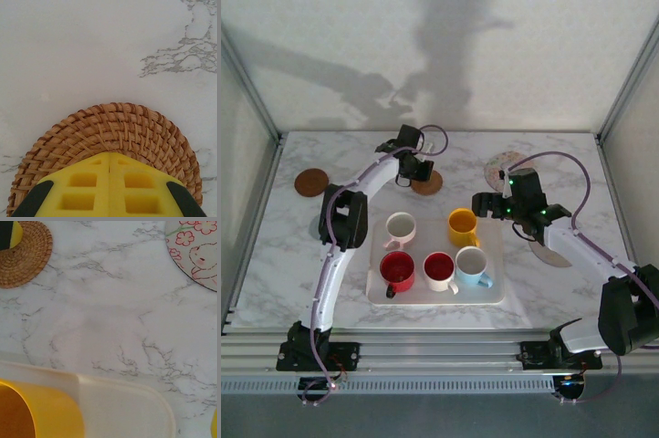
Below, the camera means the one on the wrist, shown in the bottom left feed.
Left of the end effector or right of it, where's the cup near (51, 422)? Left!
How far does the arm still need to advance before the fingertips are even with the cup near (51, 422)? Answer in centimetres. Something like 4.8 cm.
